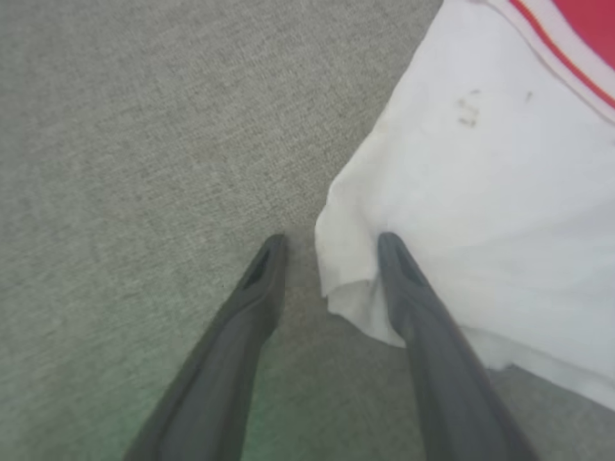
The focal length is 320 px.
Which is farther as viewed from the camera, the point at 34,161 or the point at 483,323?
the point at 34,161

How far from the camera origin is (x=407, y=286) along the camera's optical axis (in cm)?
8.1

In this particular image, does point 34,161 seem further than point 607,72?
Yes

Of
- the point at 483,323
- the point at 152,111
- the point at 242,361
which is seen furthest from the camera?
the point at 152,111

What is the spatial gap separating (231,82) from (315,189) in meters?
0.050

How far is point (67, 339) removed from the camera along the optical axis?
102 millimetres

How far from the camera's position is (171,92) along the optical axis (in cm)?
11.4

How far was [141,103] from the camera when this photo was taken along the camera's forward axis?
115 mm

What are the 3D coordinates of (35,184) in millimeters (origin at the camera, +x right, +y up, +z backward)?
(-93, 16, -114)

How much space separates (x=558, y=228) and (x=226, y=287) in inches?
4.20

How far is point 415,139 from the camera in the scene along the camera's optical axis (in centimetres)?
10.2

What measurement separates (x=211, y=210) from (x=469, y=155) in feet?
0.286

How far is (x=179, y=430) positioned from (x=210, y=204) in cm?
6.4

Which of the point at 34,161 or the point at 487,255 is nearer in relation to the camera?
the point at 487,255

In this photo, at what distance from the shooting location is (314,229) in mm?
99

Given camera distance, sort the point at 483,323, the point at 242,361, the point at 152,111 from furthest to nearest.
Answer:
the point at 152,111 → the point at 483,323 → the point at 242,361

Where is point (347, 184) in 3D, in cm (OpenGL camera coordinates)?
(1.3, 1.5, -10.1)

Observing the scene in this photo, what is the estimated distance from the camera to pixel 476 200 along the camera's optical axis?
96 millimetres

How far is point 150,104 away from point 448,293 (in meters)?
0.119

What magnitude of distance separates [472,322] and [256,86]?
4.17 inches

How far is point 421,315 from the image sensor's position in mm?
74

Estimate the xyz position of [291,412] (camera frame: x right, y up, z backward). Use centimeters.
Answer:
(-0.4, -5.2, -9.2)

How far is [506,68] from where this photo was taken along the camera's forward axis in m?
0.100
